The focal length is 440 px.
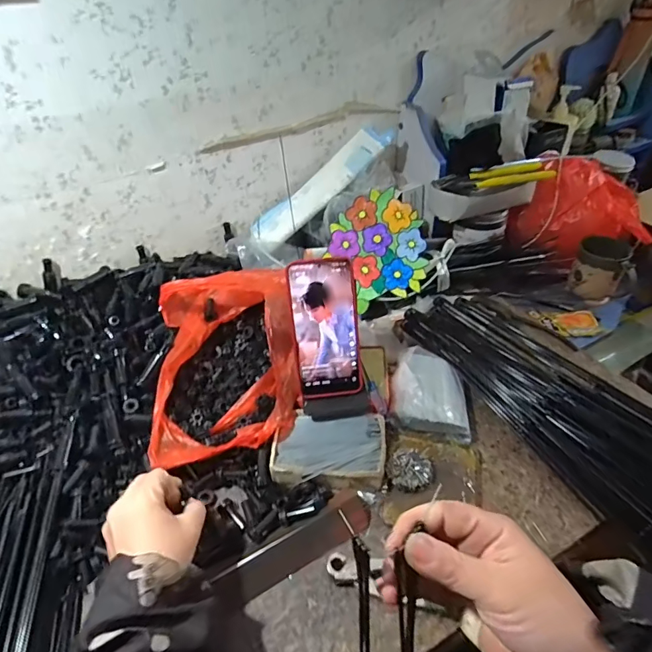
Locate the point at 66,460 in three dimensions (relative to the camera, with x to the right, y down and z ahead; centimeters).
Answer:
(-30.0, 15.5, 51.0)

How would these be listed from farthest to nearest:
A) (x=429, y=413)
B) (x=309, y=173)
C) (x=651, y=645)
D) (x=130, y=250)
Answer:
(x=309, y=173), (x=130, y=250), (x=429, y=413), (x=651, y=645)

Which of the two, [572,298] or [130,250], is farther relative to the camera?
[572,298]

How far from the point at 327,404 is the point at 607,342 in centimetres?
74.4

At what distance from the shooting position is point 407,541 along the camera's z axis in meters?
0.23

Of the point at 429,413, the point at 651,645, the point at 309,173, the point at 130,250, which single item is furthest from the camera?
the point at 309,173

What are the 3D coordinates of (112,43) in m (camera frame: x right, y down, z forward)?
(-0.281, -0.371, 0.578)

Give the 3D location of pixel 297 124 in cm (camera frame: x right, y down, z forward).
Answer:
(-4.8, -34.5, 75.6)

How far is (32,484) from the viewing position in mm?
488

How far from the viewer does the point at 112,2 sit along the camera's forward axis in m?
0.56

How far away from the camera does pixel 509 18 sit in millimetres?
878

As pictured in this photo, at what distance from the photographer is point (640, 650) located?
0.688 ft

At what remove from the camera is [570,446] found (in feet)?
1.64

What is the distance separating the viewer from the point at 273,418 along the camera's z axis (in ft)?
1.67

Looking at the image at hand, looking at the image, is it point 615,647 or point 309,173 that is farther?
point 309,173

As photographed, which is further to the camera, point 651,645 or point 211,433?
point 211,433

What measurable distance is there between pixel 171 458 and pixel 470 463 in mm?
342

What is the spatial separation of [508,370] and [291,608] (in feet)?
1.34

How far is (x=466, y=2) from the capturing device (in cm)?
80.5

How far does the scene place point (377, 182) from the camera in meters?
0.82

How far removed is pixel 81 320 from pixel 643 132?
144.9 cm

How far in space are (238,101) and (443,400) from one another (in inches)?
21.66

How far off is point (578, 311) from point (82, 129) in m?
0.85
